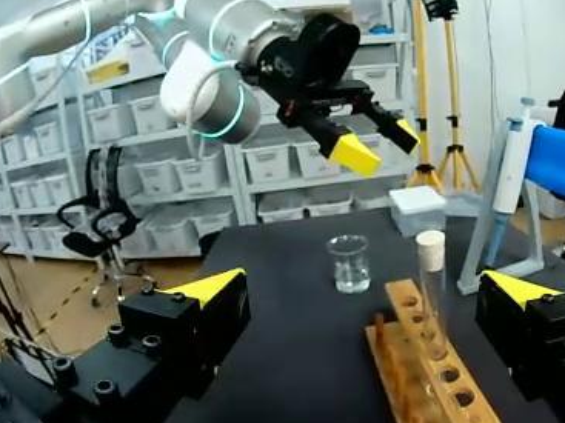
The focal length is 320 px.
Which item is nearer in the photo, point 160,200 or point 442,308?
point 442,308

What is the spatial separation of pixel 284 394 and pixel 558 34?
3.397 metres

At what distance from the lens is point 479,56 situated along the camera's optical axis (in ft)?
6.648

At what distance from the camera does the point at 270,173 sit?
79.81 inches

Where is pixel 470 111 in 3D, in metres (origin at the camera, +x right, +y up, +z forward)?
(1.486, 0.786, 2.194)

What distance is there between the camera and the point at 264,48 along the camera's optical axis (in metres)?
0.331

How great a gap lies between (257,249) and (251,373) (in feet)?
1.192

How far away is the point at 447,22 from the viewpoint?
1.632m

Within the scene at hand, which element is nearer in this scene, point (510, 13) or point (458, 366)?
point (458, 366)

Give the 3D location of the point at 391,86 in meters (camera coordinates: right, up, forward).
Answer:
(0.640, 0.747, 1.764)

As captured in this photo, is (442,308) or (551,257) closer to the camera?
(442,308)

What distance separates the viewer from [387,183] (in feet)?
7.451

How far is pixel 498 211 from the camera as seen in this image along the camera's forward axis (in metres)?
0.331

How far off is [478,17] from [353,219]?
233.9 centimetres

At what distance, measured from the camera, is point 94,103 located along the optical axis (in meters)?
2.373

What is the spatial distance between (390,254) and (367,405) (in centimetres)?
35.1

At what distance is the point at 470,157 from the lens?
91.37 inches

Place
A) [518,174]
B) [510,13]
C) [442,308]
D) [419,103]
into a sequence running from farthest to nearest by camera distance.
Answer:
[510,13] > [419,103] > [518,174] > [442,308]

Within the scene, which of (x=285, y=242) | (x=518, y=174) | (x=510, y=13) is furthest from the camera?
(x=510, y=13)

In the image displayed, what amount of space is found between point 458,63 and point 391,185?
112.6 cm

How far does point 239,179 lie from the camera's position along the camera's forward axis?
2.063 meters

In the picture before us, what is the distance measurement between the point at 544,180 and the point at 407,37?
171.8cm

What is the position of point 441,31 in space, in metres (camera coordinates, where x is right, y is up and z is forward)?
(1.165, 1.375, 1.985)
